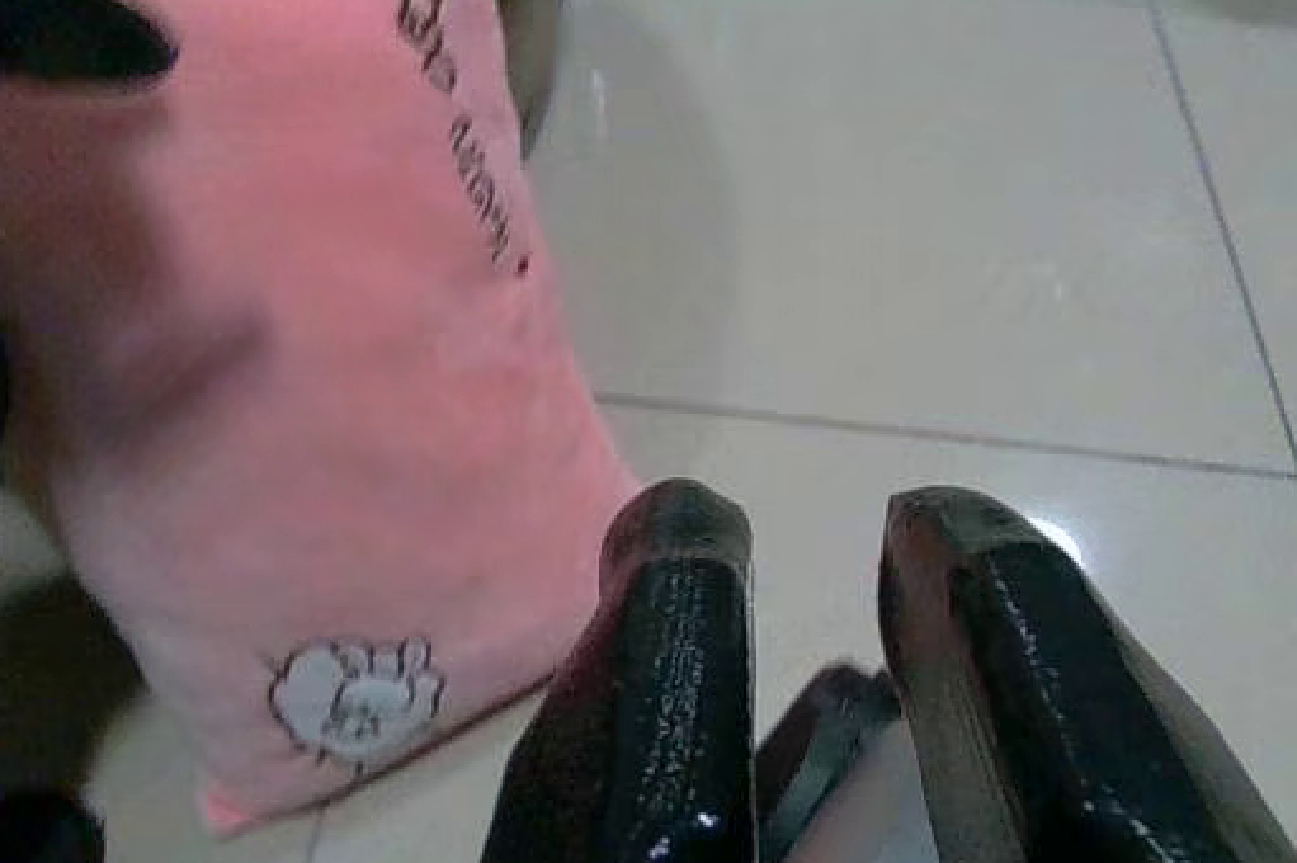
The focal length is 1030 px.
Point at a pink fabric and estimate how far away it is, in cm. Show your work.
Location: (316, 453)
Endpoints: (17, 399), (549, 269)
Span in the image = √((549 − 17)² + (399 − 269)²) = 548 px
True span ≈ 19.8 cm
Depth = focal length × true span ÷ span in the image = 1030 × 19.8 ÷ 548 = 37.2 cm
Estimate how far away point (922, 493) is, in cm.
9.6
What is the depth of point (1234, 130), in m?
0.850
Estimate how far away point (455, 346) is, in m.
0.406
